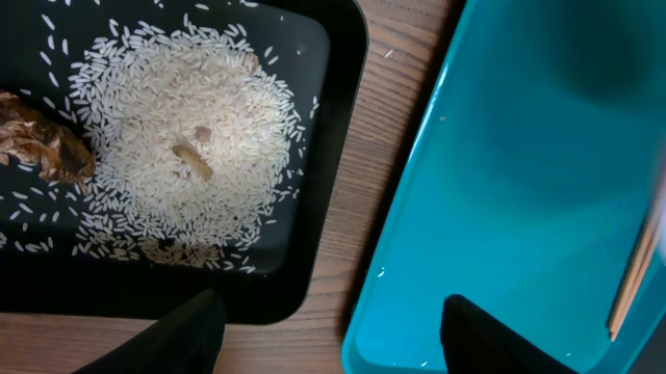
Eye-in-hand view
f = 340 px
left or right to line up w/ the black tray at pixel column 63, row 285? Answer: Left
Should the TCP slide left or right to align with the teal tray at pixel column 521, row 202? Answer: Right
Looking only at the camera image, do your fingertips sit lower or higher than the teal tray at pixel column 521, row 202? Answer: Lower
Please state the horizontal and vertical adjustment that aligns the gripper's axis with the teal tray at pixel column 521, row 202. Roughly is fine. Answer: Right 0.15 m and down 0.05 m
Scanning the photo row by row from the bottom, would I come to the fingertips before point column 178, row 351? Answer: No
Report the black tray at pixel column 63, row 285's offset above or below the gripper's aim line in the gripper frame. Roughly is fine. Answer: Down 0.06 m
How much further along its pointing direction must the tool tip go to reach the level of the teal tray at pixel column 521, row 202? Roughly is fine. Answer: About 0.16 m
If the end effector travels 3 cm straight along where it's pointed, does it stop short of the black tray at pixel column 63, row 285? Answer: Yes
